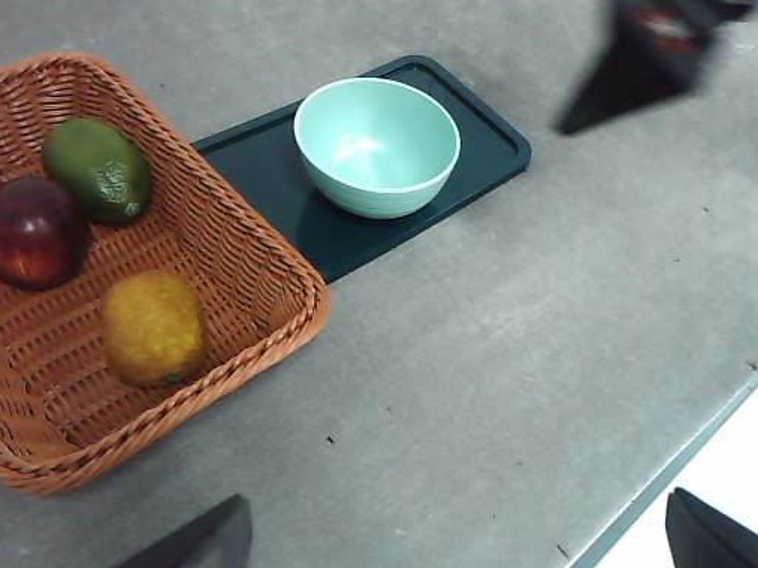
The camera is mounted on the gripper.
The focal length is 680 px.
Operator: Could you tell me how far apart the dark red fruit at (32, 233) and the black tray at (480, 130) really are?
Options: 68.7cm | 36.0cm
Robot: 36.0cm
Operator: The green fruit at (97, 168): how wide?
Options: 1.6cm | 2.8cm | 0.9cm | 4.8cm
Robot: 4.8cm
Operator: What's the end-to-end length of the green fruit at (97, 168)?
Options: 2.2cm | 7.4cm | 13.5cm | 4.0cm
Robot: 7.4cm
